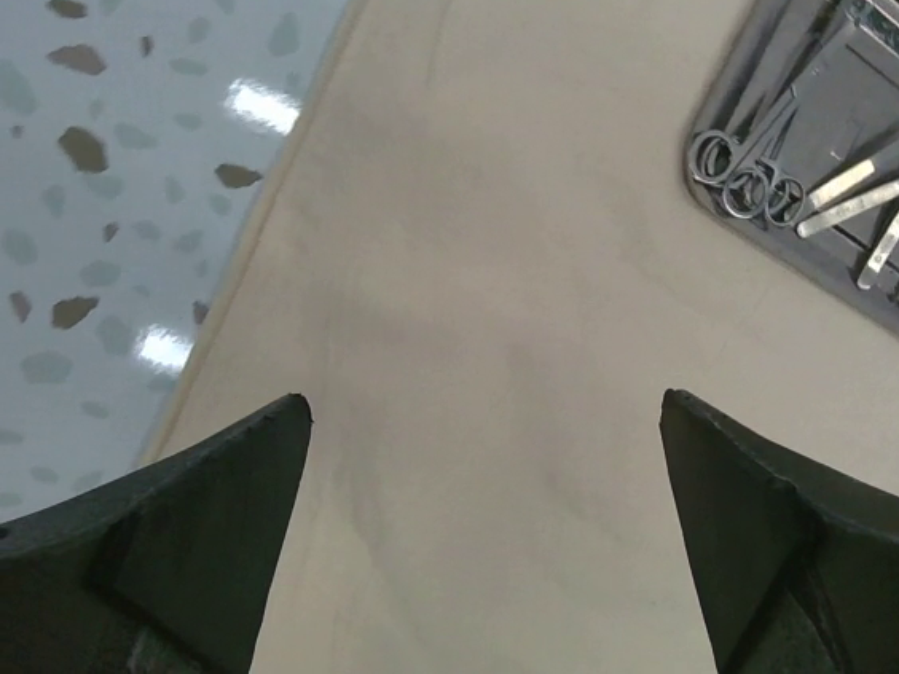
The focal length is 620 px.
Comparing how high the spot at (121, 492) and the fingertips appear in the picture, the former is lower.
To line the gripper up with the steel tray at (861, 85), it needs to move 20.9cm right.
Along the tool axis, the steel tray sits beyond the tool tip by 24.9cm.
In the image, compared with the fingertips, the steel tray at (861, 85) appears higher.
